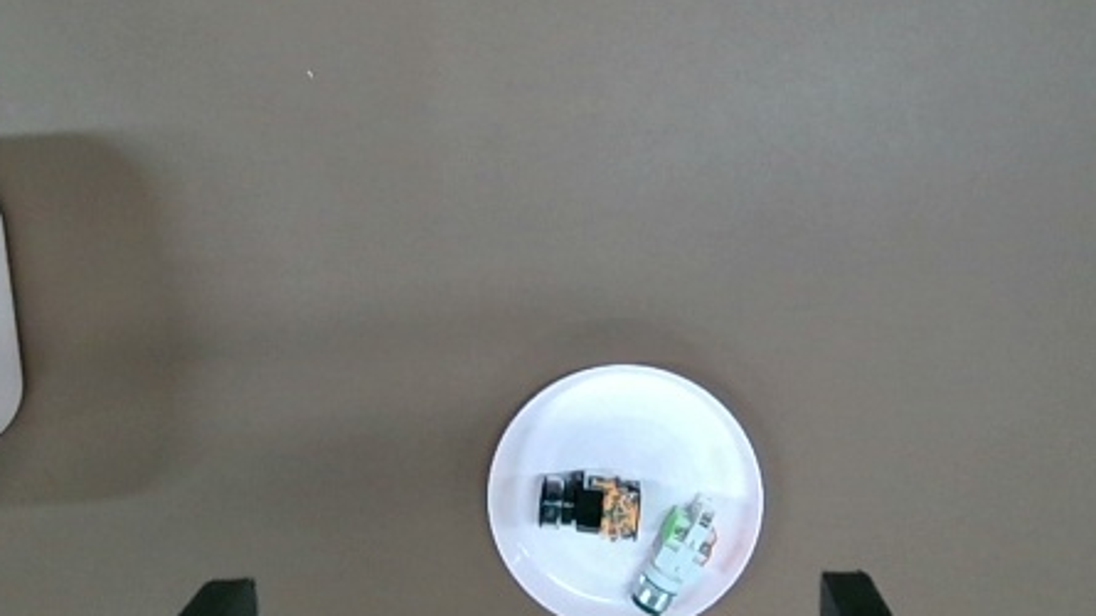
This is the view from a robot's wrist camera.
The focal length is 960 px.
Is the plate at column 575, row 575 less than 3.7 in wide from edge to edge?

No

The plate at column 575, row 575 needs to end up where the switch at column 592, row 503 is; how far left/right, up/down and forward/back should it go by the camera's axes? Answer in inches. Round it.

right: 0; up: 2; back: 1

